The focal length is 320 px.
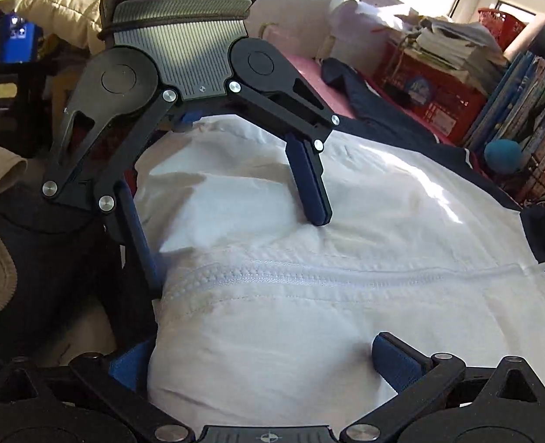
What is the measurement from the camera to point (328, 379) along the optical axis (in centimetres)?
12.0

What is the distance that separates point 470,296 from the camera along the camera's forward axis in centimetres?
20.5

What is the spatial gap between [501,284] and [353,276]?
171 millimetres

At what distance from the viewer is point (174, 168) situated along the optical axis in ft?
0.668

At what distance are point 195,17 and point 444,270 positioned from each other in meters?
0.238

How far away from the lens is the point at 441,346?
158 millimetres

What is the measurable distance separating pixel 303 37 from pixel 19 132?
1.258 metres

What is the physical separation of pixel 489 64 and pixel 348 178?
57.8 cm

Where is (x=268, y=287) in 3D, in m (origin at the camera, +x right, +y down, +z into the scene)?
(-0.002, 0.028, 0.139)

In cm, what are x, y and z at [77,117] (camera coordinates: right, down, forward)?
(-9.7, -5.5, 13.8)

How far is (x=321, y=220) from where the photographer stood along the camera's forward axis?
0.192 m

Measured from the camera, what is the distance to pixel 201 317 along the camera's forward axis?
0.404 ft

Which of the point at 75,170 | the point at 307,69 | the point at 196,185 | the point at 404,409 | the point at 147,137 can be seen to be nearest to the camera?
the point at 404,409

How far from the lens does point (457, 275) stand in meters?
0.219

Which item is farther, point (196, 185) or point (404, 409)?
point (196, 185)

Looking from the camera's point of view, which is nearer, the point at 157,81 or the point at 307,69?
the point at 157,81

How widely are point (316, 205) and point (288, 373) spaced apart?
10.7 cm

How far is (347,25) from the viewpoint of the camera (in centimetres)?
74.5

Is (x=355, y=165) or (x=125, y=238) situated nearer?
(x=125, y=238)

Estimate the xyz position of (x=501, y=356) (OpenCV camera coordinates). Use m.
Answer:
(0.154, 0.084, 0.166)

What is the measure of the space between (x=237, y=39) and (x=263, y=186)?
9.9cm

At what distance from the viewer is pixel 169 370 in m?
0.107

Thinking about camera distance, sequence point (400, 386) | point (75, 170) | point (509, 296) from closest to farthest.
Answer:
point (400, 386) → point (75, 170) → point (509, 296)
